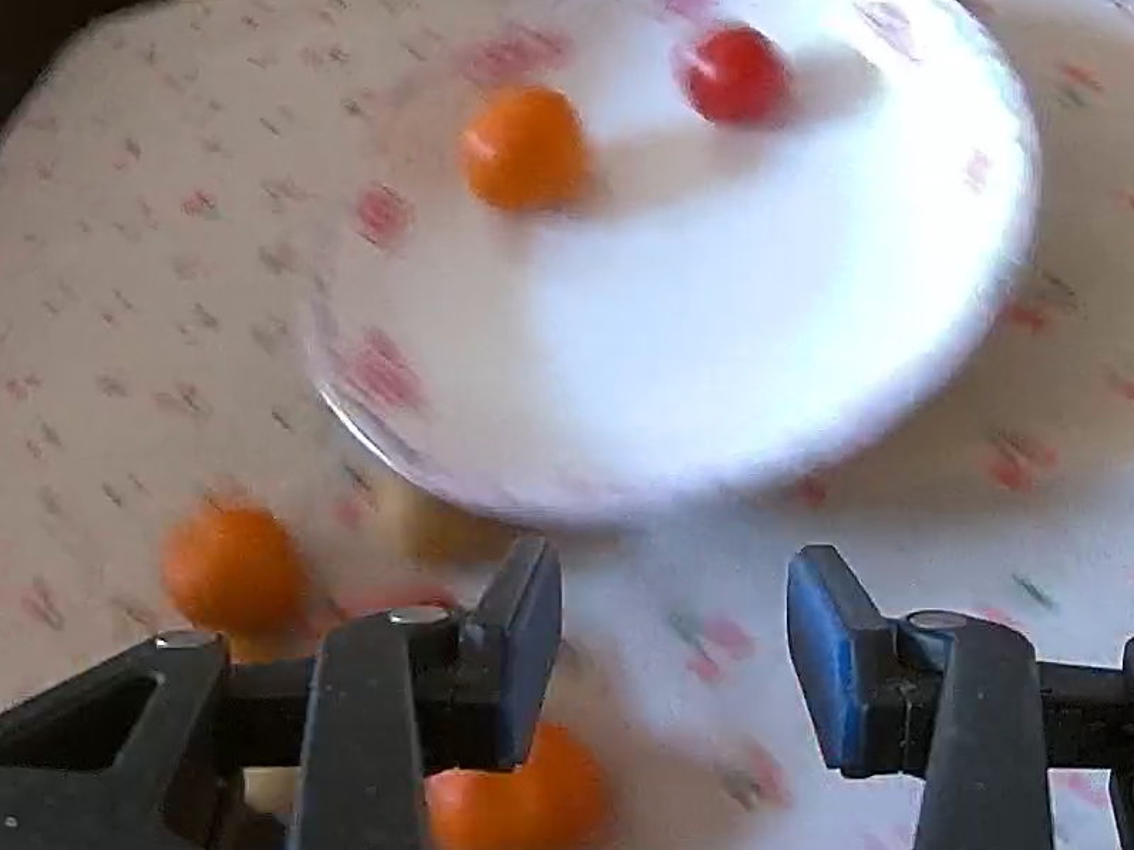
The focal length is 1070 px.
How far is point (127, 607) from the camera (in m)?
0.26
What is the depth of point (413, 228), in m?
0.29
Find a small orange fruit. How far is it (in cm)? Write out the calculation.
Position in the image: (520, 145)
Opposite edges: (460, 156), (585, 141)
Size in the image = √((585 - 460)² + (156 - 141)²) = 126 px
Actual size ≈ 3.5 cm
Depth = focal length × actual size / size in the image = 1070 × 3.5 / 126 = 29.7 cm
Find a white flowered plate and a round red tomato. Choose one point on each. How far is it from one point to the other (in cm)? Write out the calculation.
White flowered plate: pixel (742, 305), depth ≈ 26.2 cm
Round red tomato: pixel (733, 74), depth ≈ 28.1 cm
Offset across the image ≈ 6.2 cm
Depth offset = 28.1 - 26.2 = 1.9 cm
Distance = √(offset across the image² + depth offset²) = √(6.2² + 1.9²) = 6.5 cm
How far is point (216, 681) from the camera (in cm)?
8.1
